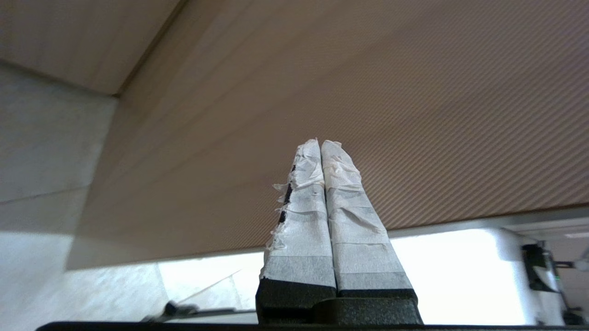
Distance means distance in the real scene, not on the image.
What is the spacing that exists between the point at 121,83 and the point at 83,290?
45.5 cm

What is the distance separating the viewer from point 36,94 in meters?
0.655

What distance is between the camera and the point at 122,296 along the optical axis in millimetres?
671

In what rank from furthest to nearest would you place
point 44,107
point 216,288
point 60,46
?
point 216,288 → point 44,107 → point 60,46

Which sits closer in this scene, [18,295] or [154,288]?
[18,295]

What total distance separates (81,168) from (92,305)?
305 millimetres

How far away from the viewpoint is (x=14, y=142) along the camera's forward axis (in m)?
0.609

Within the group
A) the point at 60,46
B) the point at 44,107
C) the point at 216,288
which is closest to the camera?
the point at 60,46

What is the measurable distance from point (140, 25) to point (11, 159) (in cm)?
39.3

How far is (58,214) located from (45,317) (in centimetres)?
20.0

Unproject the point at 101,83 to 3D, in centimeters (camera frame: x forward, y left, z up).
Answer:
(65.7, 43.1, 19.0)

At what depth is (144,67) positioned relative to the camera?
633 mm

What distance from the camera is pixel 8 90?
2.045ft

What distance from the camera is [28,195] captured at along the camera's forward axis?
0.602 meters

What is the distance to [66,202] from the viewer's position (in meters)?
0.643

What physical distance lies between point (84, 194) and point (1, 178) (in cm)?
14.1

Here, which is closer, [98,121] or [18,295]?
[18,295]

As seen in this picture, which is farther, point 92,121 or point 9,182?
point 92,121

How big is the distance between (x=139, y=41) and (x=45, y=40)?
16.7cm

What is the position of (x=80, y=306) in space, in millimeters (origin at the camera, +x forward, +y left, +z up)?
(614, 447, -287)

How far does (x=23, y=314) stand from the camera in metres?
0.554

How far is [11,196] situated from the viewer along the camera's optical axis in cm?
58.3

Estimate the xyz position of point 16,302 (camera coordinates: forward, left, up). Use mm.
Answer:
(551, 517, -249)
